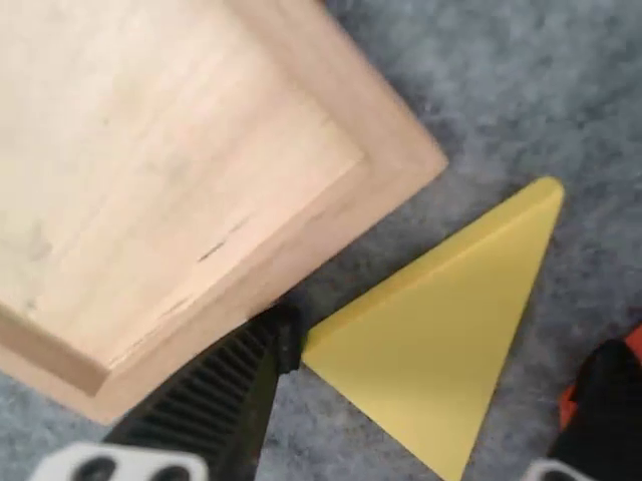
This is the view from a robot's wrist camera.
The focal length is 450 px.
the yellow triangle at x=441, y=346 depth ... 11.5 centimetres
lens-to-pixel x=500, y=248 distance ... 9.9 centimetres
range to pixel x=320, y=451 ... 14.0 centimetres
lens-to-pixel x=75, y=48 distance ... 8.9 centimetres
